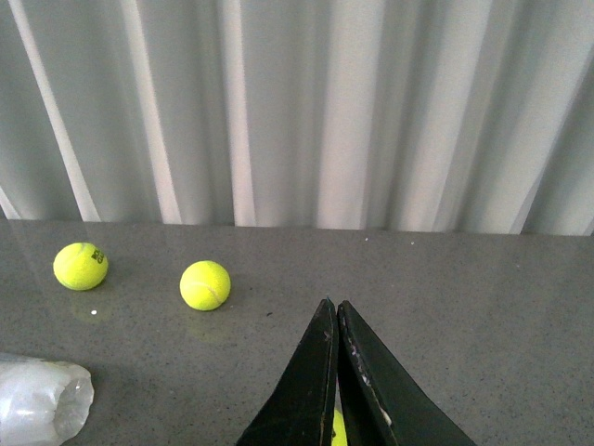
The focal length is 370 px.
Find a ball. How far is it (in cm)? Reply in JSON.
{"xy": [205, 283], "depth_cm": 48.6}
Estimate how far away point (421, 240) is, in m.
0.682
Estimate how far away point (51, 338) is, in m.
0.468
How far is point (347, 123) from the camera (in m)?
0.601
